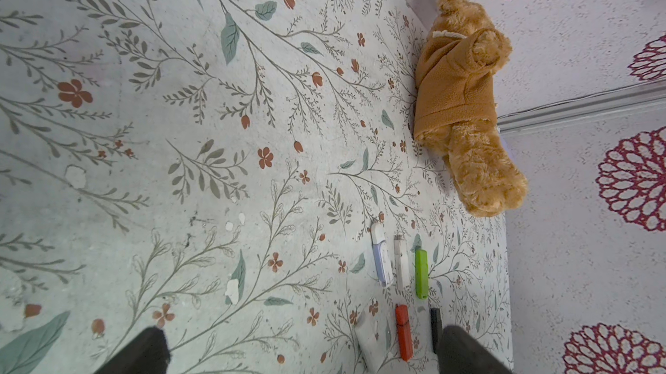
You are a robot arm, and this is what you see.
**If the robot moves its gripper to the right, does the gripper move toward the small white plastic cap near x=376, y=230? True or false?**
true

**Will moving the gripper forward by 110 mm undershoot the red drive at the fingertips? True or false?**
true

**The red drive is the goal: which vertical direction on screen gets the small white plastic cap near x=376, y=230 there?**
down

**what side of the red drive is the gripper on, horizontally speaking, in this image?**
left

